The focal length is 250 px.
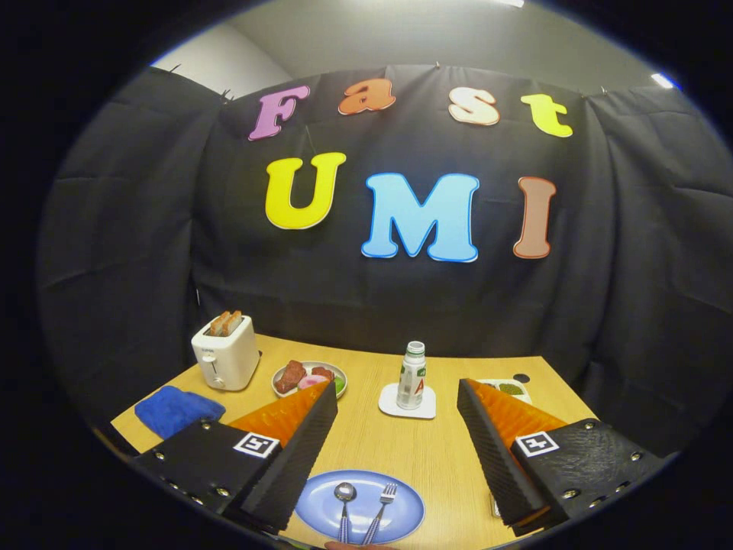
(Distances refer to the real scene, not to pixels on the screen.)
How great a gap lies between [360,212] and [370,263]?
0.582 feet

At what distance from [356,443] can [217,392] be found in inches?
14.47

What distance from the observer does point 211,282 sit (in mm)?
907

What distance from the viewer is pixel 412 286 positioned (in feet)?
2.419

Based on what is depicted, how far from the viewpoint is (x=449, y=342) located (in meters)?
0.745

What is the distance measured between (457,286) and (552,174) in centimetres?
53.6

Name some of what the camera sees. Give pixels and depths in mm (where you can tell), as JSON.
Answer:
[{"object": "bottle", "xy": [412, 375], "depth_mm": 491}, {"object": "blue plate", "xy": [400, 509]}, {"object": "white toaster", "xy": [224, 353], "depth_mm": 473}, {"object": "small dish", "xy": [511, 390]}, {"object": "spoon", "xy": [343, 496]}, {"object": "blue cloth", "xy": [175, 409]}]

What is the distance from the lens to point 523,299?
0.674 m

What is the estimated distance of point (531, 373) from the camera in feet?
1.963

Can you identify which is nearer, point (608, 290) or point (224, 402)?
point (224, 402)

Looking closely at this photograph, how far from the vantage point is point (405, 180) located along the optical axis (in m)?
0.685

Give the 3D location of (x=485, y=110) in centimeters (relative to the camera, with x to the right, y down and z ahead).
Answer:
(36.0, -63.2, 57.7)

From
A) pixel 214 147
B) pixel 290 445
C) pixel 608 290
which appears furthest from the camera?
pixel 214 147

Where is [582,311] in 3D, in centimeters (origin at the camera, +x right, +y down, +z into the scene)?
(72.6, 13.6, 60.6)

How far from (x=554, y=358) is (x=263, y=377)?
95.6 cm

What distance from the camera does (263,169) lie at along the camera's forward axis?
776 millimetres

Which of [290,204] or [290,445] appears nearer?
[290,445]

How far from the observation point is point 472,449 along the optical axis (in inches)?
13.54
